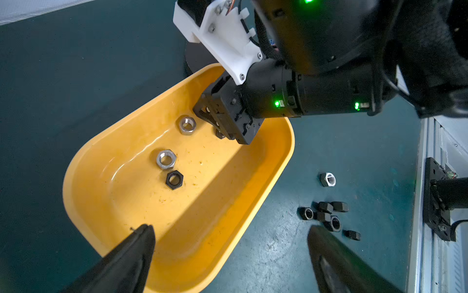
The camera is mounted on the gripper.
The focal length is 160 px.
- the small black nut near 325,208 fingertip range: 23.9 centimeters
- lateral move to align with the silver nut near 169,161: 8.4 centimeters left
- fingers to the silver nut near 169,161 forward along the gripper's pointing direction: 12.6 centimeters
